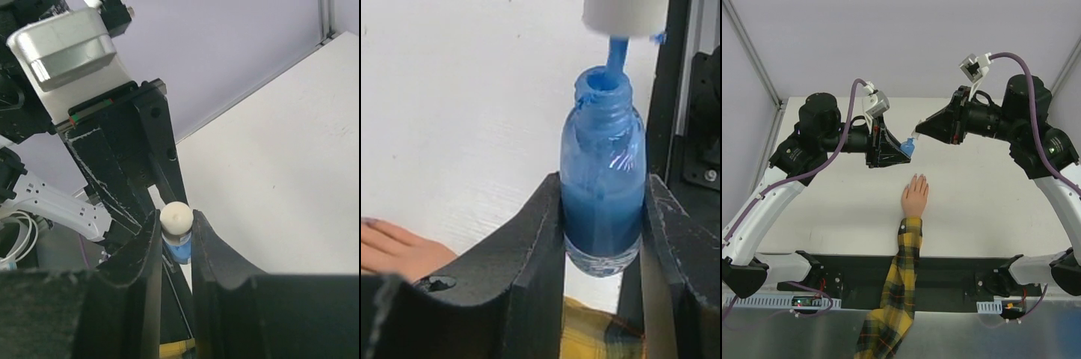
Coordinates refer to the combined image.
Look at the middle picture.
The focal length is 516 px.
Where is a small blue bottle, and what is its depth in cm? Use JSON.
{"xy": [602, 182], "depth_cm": 11.1}
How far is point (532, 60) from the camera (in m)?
0.629
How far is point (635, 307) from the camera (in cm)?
52.9
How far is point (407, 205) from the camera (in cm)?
50.5
